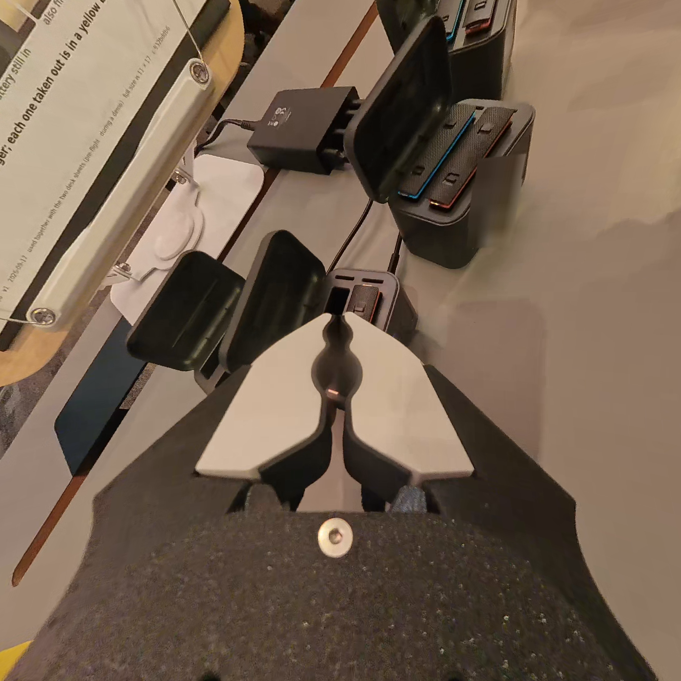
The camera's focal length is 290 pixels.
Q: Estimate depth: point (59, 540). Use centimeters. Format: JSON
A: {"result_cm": 28.0}
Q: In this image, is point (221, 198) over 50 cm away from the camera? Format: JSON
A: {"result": false}
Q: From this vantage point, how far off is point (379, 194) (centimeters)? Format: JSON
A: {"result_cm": 16.7}
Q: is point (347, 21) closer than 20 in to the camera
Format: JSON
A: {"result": true}
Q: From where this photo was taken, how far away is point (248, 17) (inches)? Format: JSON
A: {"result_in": 72.6}
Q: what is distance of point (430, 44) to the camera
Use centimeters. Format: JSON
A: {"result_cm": 14.0}
